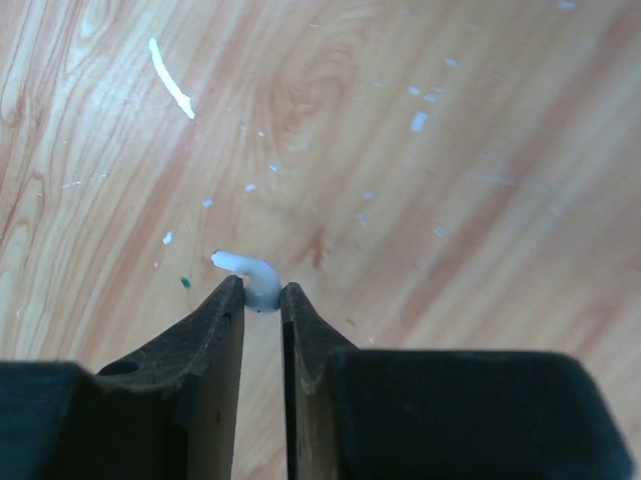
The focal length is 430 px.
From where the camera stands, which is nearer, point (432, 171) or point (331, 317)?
point (432, 171)

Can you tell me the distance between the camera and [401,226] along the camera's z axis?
21.1cm

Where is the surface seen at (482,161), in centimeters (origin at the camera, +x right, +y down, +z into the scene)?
(7.3, -3.6, 20.3)

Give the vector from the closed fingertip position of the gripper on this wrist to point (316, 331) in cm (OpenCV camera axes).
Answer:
(2.0, 0.4, -5.0)

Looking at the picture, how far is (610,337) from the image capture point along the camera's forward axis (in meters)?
0.252

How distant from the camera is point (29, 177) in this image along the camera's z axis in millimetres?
180

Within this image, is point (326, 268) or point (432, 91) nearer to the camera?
point (432, 91)

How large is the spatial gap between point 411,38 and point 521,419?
175 millimetres

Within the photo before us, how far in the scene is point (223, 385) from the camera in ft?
0.304

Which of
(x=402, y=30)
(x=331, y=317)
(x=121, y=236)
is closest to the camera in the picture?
(x=402, y=30)

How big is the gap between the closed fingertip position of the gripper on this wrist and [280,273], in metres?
0.066

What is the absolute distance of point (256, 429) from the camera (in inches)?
10.01

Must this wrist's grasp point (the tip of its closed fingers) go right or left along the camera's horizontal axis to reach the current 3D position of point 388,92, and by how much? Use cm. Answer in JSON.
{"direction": "right", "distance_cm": 4.9}

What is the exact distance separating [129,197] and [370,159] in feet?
0.364

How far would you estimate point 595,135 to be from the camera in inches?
8.02

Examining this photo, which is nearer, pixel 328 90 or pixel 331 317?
pixel 328 90

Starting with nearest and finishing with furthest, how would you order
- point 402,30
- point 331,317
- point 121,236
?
1. point 402,30
2. point 121,236
3. point 331,317

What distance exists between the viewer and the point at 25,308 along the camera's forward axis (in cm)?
20.6

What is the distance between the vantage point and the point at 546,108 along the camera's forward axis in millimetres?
196

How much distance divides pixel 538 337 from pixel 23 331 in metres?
0.277

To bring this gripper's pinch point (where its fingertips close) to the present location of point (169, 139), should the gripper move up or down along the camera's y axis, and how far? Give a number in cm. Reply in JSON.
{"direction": "up", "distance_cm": 6.1}

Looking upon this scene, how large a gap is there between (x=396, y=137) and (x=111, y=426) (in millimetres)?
175

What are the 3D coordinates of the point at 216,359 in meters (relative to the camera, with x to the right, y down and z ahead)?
(-0.020, 0.023, 0.082)

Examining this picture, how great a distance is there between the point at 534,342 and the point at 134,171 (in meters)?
0.228

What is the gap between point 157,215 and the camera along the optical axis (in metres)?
0.194

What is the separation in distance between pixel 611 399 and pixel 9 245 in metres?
0.344

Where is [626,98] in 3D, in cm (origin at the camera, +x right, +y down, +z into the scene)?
(13.2, -6.2, 19.8)
